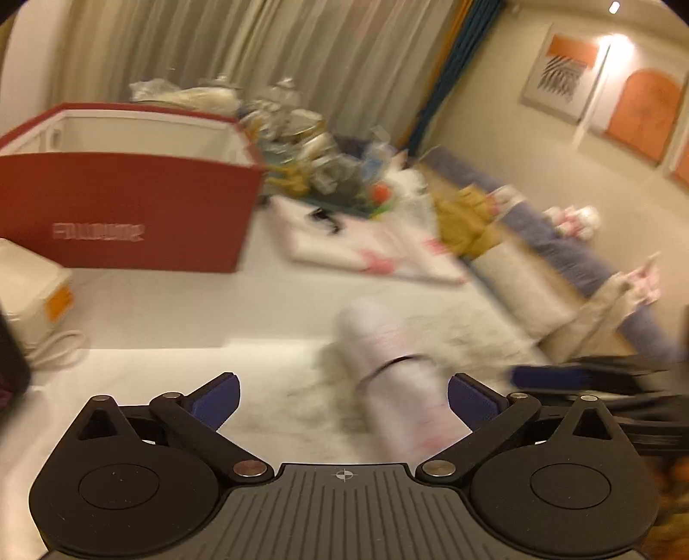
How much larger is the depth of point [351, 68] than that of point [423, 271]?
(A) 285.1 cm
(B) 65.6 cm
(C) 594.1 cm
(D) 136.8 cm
D

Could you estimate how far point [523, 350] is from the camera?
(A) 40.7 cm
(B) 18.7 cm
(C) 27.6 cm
A

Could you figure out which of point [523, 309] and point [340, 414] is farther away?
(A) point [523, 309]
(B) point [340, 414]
A

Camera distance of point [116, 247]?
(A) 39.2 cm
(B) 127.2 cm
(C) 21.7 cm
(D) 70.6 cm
C

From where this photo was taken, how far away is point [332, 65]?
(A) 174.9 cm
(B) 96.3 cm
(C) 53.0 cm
A

